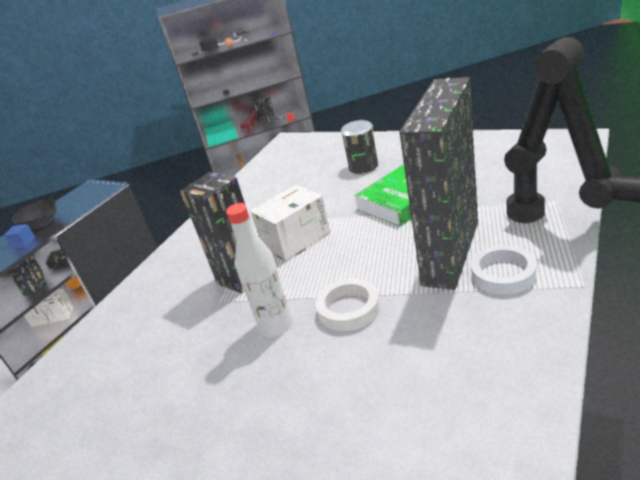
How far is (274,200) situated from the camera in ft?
3.65

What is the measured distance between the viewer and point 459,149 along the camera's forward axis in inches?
34.38

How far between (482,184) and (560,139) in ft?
0.82

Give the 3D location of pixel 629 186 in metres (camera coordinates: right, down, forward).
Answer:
(0.493, -0.085, 0.886)

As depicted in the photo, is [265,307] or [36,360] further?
[36,360]

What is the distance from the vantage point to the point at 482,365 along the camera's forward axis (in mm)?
778

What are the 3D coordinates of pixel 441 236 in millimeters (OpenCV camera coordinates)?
(189, -5, 865)

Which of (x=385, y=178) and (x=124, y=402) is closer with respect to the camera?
(x=124, y=402)

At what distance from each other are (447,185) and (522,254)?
8.17 inches

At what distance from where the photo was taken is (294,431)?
75.1cm

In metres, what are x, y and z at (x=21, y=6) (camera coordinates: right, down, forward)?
(-1.883, -1.473, 3.506)

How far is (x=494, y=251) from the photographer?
0.94 metres

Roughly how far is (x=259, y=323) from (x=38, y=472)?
0.38 m

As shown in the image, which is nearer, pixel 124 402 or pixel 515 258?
pixel 124 402

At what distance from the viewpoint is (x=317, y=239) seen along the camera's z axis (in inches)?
44.03

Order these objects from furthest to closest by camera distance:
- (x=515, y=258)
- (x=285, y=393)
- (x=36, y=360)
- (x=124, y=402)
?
(x=36, y=360) → (x=515, y=258) → (x=124, y=402) → (x=285, y=393)

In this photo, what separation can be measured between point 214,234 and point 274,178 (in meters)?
0.47

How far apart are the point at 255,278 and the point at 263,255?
0.124 feet

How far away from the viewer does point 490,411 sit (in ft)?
2.34

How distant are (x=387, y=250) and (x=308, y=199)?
7.21 inches

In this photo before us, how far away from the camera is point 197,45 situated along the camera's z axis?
9.687 ft

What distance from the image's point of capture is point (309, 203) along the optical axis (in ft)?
3.52

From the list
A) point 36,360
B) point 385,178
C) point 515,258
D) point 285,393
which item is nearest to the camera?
point 285,393
